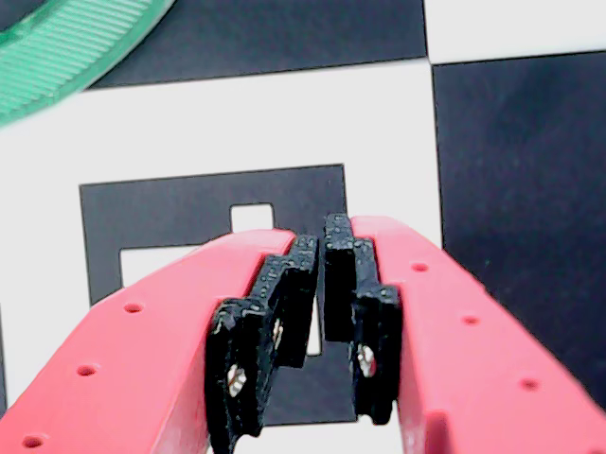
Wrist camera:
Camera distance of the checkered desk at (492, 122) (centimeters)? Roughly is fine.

16 centimeters

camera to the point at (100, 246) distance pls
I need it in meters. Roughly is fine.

0.17 meters

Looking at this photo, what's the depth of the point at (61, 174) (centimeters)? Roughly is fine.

17 centimeters

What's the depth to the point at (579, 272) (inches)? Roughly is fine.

6 inches

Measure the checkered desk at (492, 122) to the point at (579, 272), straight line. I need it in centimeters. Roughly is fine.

5 centimeters

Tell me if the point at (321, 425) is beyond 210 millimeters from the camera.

no

